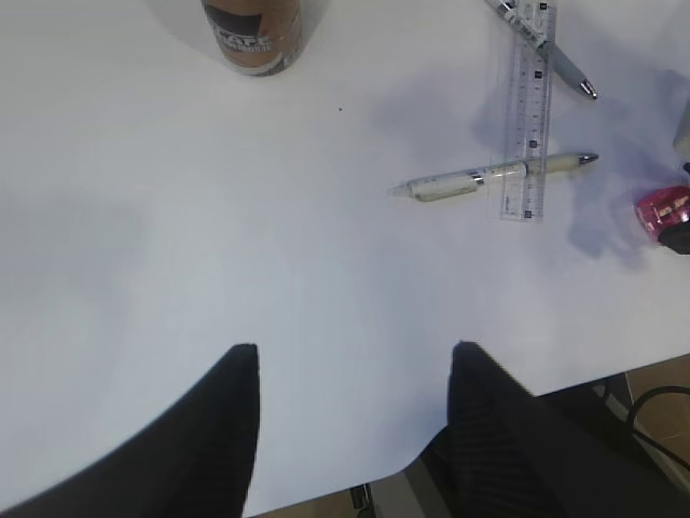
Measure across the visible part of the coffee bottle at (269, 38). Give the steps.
Physical size ≈ 5.6 cm
Opposite edges: (217, 38), (301, 38)
Size in the image = 301 − 217 = 84 px
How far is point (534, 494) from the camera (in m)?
0.072
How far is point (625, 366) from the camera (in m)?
0.379
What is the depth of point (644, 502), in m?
0.063
